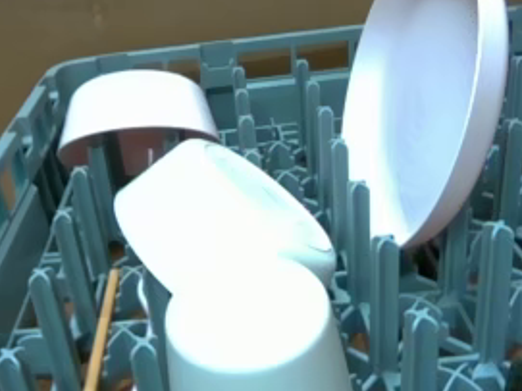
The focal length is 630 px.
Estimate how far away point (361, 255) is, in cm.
34.0
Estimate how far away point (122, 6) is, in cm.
58.7
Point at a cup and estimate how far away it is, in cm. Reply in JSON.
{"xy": [261, 390], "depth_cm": 19.3}
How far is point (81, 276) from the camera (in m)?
0.346
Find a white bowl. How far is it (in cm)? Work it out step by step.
Pixel: (135, 104)
Edge pixels: (66, 122), (212, 122)
Span in pixels = 212 − 66 = 146 px
Actual span ≈ 10.0 cm
Depth = focal length × actual span ÷ span in pixels = 630 × 10.0 ÷ 146 = 43.2 cm
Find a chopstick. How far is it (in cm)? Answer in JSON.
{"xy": [114, 272], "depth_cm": 39.9}
